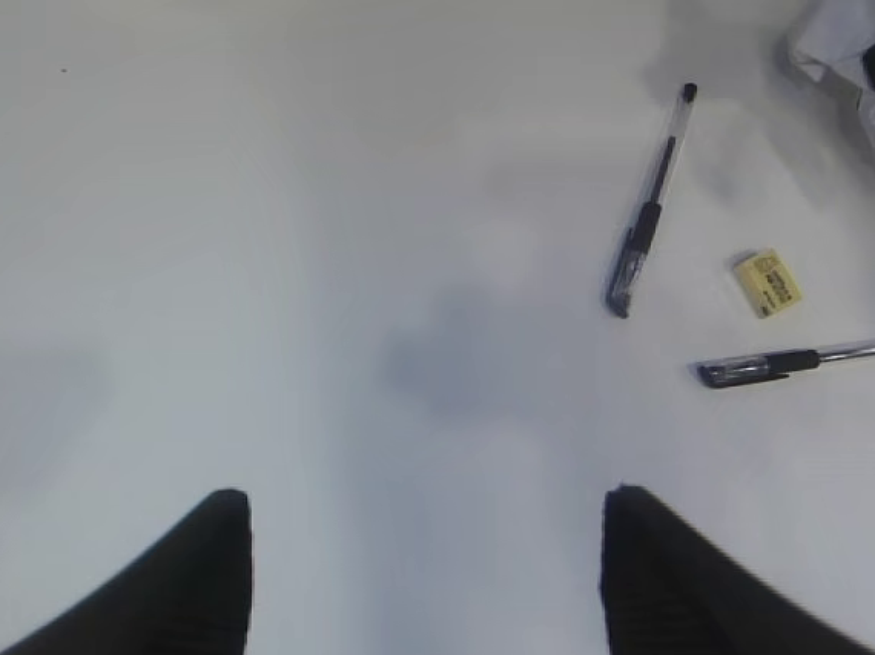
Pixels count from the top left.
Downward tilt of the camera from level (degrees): 70
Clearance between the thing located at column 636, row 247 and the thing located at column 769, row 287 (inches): 2
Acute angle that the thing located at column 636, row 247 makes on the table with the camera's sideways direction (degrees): 68
